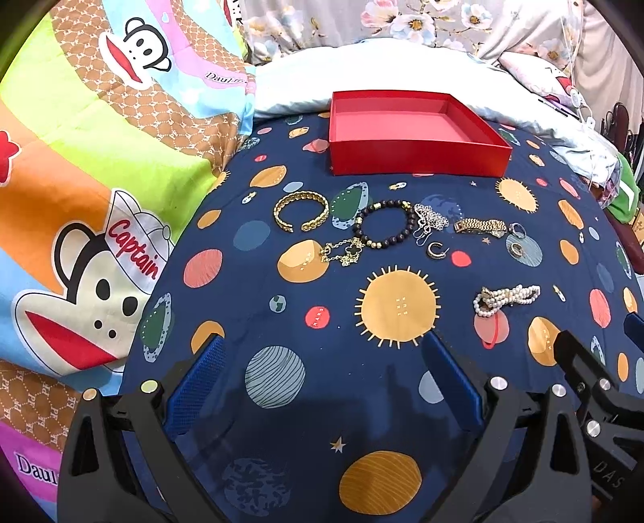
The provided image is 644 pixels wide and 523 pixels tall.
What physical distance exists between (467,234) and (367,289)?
0.405 ft

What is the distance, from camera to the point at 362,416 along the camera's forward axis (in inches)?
5.56

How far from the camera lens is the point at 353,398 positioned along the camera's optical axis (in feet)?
0.49

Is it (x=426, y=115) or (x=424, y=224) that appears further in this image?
(x=426, y=115)

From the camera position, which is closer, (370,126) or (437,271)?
(437,271)

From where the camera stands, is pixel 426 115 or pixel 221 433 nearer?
pixel 221 433

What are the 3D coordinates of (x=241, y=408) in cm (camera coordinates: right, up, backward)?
(-5.9, -10.7, -15.1)

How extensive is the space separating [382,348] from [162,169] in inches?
12.65

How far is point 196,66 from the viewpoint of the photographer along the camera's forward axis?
0.41m

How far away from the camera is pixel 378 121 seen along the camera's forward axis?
0.38 meters

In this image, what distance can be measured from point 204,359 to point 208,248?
188 millimetres

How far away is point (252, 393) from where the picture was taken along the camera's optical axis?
15.8cm

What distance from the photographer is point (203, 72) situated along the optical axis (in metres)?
0.43

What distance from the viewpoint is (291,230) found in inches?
9.79

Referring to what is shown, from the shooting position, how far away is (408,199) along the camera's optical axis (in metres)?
0.26

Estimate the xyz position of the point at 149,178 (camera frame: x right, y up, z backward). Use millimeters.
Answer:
(-209, 101, -235)

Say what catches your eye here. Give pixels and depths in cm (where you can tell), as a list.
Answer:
- pearl bracelet [505, 298]
- bright monkey-print quilt [81, 201]
- empty red box [415, 133]: 35.0 cm
- gold cuff bracelet [301, 210]
- dark bead bracelet [385, 228]
- gold watch [481, 227]: 21.7 cm

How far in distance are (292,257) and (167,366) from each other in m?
0.16
